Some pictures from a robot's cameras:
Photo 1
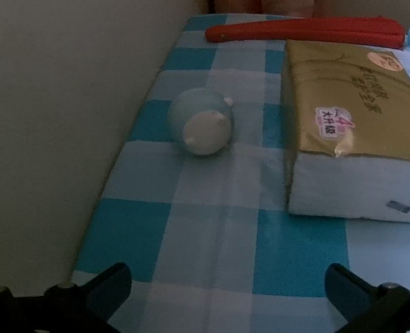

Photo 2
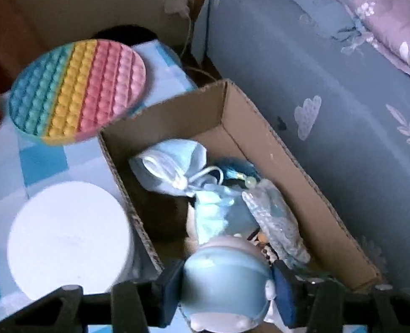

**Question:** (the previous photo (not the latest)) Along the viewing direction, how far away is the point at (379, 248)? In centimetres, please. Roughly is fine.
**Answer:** 16 cm.

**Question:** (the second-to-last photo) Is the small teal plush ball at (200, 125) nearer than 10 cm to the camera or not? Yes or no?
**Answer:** No.

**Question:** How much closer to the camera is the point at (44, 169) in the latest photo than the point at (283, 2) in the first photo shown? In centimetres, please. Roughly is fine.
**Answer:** 15 cm.

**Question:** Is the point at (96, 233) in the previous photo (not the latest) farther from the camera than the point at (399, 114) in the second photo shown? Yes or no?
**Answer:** No.

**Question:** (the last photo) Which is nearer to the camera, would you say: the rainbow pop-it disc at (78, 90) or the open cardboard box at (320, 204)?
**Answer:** The open cardboard box.

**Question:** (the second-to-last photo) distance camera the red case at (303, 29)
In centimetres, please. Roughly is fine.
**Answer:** 36 cm.

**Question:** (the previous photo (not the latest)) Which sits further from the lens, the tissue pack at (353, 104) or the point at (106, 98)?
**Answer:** The point at (106, 98).

